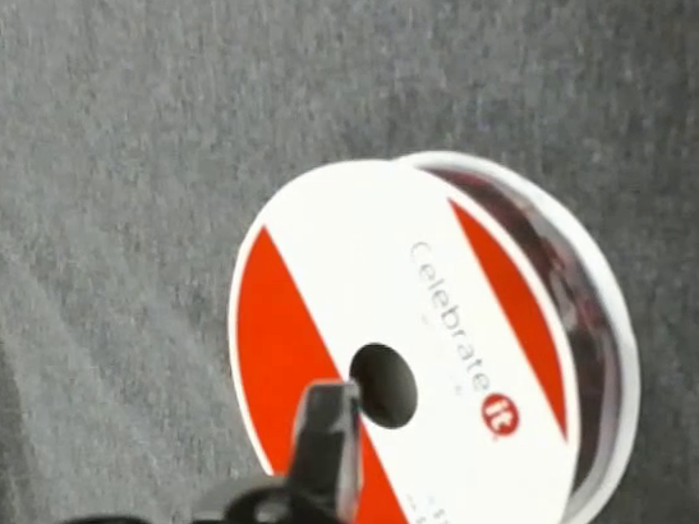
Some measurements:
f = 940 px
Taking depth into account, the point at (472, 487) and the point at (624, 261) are 5.6cm apart.
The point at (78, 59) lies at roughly 30.8cm from the camera.
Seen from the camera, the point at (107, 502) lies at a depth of 34.5cm.
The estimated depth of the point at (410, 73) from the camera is 21.9cm.
